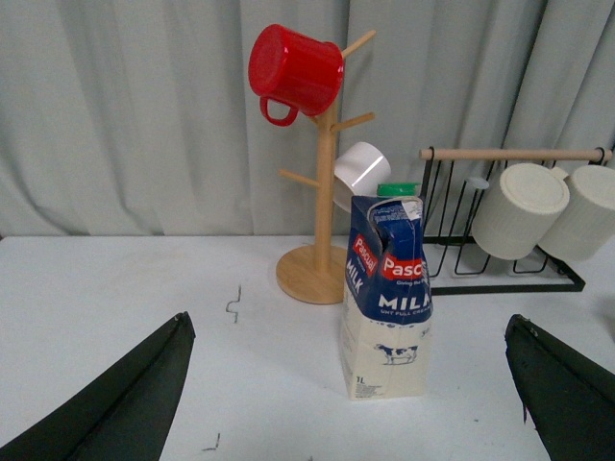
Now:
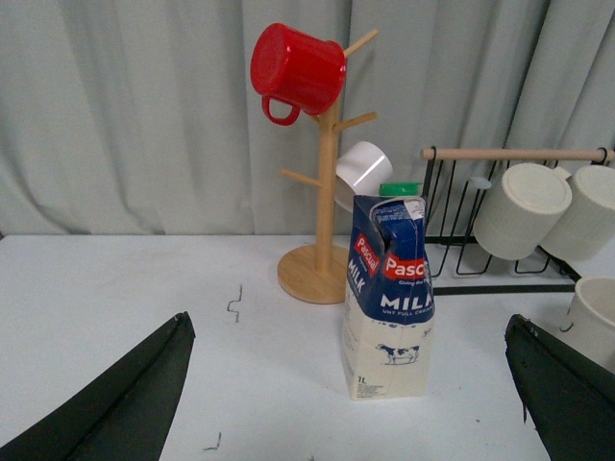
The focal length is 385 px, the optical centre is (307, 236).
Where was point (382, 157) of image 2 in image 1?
[381, 157]
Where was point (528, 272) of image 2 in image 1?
[527, 272]
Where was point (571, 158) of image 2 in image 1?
[568, 158]
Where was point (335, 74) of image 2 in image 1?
[333, 75]
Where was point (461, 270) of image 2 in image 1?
[460, 270]
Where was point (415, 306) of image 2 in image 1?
[413, 306]
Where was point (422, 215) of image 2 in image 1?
[419, 215]
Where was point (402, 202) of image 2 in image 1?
[399, 202]
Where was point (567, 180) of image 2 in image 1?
[564, 180]
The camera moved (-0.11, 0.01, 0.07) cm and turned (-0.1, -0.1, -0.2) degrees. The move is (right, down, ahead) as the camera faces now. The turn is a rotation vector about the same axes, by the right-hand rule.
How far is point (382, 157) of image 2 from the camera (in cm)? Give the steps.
Match in image 1: (381, 157)
Lens distortion: small
Without the rotation = (381, 157) rotated by (0.1, 0.1, 0.2) degrees = (382, 157)
Shift in x = 382 - 382 = 0 px, too small to triangulate
Estimated depth ~ 47.3 cm
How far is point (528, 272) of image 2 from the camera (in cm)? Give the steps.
Match in image 1: (527, 272)
Lens distortion: small
Without the rotation = (527, 272) rotated by (0.1, 0.1, 0.2) degrees = (528, 272)
Shift in x = 528 - 528 = 0 px, too small to triangulate
Estimated depth ~ 53.5 cm
